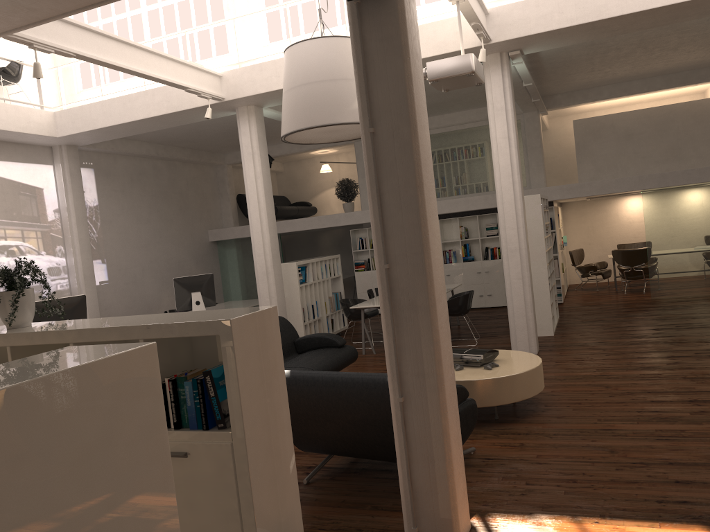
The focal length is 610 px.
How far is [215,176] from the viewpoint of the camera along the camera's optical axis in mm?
19436

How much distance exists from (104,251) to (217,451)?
1246 cm

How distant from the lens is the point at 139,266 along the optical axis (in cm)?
1582

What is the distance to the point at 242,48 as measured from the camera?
12.0m

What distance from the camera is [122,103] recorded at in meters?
11.9

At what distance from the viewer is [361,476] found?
5.91 metres

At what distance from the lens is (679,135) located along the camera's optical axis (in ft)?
50.1

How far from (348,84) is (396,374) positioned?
4.27 metres

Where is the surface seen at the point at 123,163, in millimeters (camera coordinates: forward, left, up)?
(15622, 5875, 2598)

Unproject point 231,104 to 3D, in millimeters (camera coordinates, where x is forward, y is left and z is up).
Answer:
(11505, 2316, 3016)

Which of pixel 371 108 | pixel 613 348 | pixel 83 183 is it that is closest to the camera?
pixel 371 108

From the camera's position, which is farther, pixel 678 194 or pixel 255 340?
pixel 678 194

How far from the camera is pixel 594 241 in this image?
19.3 metres

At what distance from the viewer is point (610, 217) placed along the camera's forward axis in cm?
1913

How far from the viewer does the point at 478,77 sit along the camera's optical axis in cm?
727

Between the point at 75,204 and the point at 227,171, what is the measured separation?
640 centimetres

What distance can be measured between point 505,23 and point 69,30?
240 inches

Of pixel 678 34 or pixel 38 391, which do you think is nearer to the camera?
pixel 38 391

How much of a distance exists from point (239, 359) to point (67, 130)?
35.6 feet

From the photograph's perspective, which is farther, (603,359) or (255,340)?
(603,359)

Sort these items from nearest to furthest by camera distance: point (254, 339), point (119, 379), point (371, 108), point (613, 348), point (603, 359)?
1. point (119, 379)
2. point (254, 339)
3. point (371, 108)
4. point (603, 359)
5. point (613, 348)

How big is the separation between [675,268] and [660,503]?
11.4 meters

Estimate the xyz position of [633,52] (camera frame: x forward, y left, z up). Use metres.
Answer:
(12.32, -5.58, 4.27)
